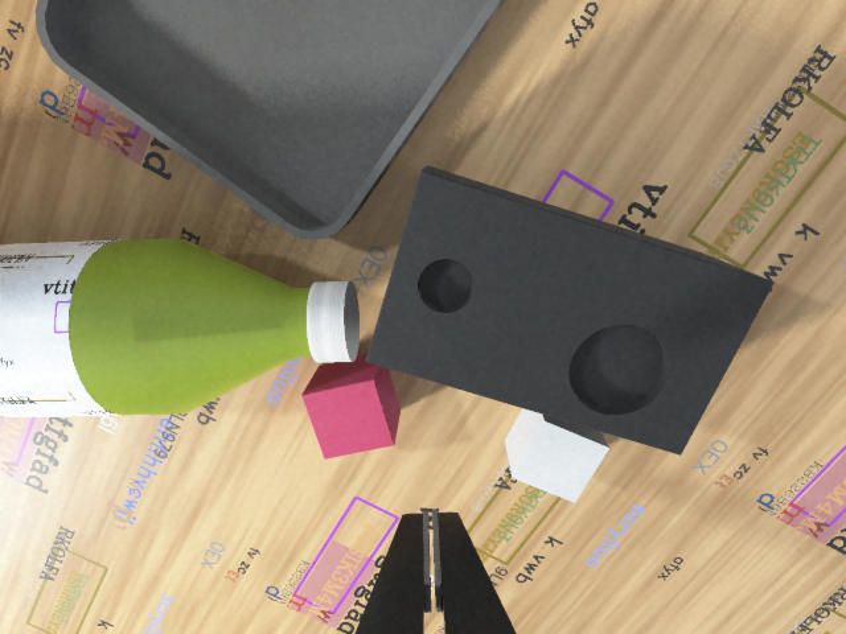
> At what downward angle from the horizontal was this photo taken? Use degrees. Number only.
72
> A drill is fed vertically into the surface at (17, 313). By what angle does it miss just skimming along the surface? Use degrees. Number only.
63
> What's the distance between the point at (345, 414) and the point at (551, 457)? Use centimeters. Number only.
8.5
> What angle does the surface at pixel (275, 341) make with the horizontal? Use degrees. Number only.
27
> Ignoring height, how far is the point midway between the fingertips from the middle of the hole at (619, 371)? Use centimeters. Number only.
7.0
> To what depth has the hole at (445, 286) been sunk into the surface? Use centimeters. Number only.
0.6
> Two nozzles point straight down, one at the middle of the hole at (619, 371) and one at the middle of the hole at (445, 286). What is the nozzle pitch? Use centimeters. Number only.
6.5
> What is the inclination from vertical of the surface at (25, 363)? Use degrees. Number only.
89
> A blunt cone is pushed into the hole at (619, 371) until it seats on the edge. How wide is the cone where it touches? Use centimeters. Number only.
3.3
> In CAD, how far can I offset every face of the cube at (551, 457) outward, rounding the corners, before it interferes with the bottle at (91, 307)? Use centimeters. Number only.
7.8
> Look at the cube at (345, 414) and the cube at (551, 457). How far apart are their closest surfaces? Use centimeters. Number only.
5.1
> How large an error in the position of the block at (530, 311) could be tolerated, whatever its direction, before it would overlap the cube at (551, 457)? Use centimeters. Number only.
1.2
